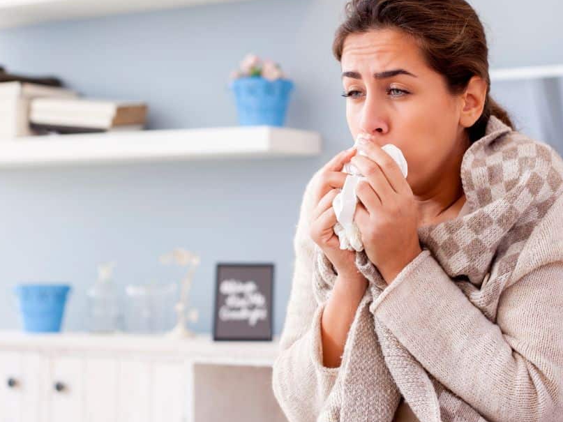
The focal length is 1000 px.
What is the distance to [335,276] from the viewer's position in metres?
1.44

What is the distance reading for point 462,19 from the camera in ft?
4.63

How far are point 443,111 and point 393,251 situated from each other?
0.22 meters

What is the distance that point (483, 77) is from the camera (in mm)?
1443

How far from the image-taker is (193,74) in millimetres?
3201

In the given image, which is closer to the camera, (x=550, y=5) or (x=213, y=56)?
(x=550, y=5)

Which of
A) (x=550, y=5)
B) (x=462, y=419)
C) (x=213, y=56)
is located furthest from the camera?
(x=213, y=56)

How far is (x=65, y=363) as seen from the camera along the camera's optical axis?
2886 millimetres

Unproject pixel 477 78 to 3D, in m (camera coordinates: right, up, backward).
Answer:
(0.28, 0.19, -1.43)

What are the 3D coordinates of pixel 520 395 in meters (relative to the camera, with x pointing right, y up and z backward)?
(0.30, -0.23, -1.25)

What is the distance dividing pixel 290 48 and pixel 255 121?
29 cm

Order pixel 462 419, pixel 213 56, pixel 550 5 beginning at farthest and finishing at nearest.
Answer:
1. pixel 213 56
2. pixel 550 5
3. pixel 462 419

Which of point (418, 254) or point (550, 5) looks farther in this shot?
point (550, 5)

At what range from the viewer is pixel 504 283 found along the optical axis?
51.8 inches

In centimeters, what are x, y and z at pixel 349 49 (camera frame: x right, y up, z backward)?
(10, 23, -143)

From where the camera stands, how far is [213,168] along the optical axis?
3166 millimetres

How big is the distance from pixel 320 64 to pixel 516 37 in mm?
594

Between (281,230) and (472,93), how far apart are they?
1632 millimetres

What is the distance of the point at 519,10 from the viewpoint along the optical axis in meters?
2.70

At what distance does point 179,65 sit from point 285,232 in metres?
0.66

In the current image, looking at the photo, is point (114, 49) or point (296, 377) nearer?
point (296, 377)

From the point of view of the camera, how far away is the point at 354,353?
134 cm

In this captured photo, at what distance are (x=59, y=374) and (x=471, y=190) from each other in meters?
1.81
